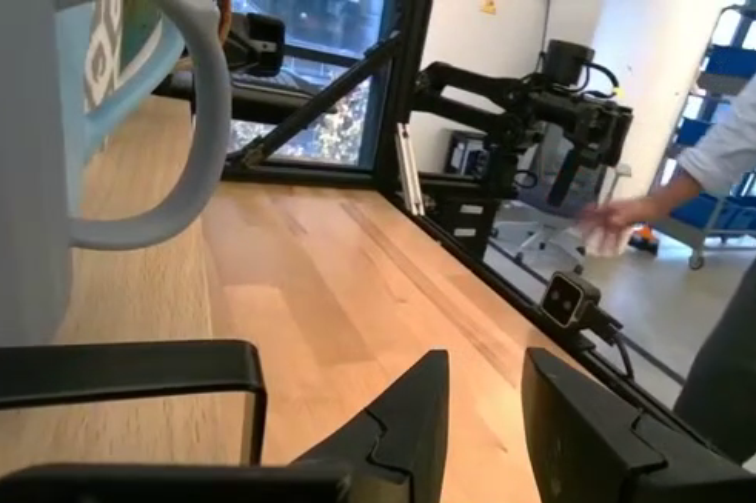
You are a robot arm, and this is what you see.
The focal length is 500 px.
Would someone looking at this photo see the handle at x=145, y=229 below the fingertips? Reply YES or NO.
NO.
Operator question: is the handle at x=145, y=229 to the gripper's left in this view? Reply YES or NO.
YES.
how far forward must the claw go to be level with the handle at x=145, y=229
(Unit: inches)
Along the gripper's pointing direction, the handle at x=145, y=229 lies ahead of the fingertips by 0.7 inches.
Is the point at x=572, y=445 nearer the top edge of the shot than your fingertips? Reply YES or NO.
NO.
